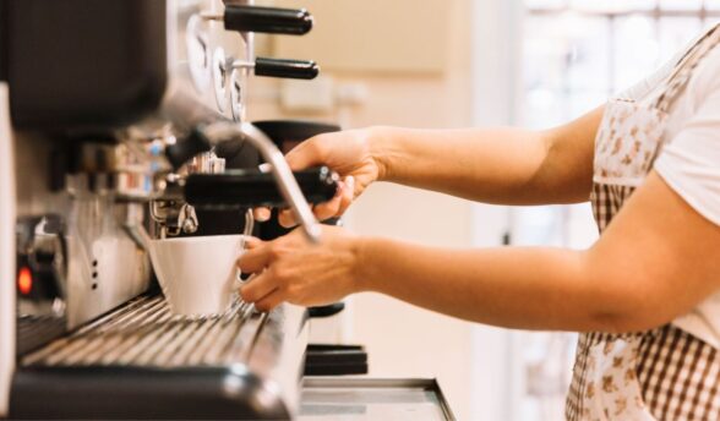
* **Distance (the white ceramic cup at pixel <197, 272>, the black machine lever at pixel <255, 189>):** 15.4 cm
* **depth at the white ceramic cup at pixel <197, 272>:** 114.1 cm
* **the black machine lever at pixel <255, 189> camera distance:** 102.4 cm
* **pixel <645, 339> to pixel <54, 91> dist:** 62.1 cm
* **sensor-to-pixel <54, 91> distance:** 97.2 cm
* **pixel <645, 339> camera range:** 119.6 cm
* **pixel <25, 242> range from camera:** 99.3 cm
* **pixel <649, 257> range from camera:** 105.5 cm
